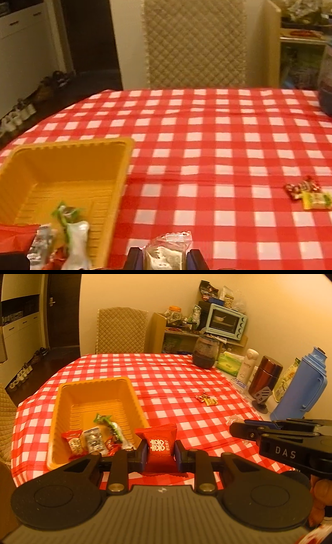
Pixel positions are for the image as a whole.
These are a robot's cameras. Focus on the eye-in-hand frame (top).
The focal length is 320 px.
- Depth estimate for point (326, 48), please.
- The camera is 63.4 centimeters from point (326, 48).
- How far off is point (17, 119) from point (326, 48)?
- It comes to 243.5 centimeters.
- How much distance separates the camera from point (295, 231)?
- About 39.7 centimeters from the camera.
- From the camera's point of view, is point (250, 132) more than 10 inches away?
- Yes
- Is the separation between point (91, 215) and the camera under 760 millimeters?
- Yes
